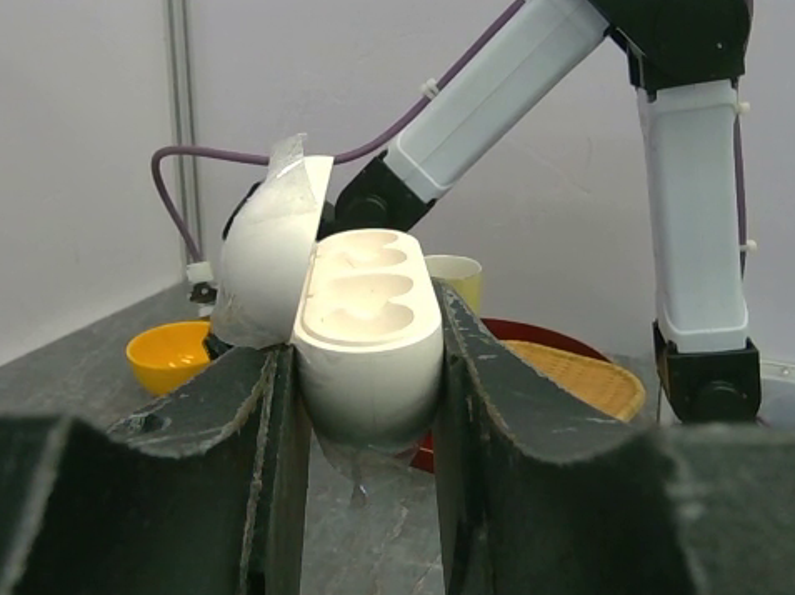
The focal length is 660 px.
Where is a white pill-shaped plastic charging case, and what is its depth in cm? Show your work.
Pixel: (352, 295)
Edges: (282, 198), (425, 431)
Span in the image = sqrt((425 - 282)**2 + (431 - 198)**2) = 273 px
Physical span ~ 4.7 cm
Distance = focal length * physical span / span in the image = 660 * 4.7 / 273 = 11.4 cm
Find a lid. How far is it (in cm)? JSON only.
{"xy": [267, 250], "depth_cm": 10.9}
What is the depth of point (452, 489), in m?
0.091
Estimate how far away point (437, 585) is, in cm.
44.8
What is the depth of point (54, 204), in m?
0.840
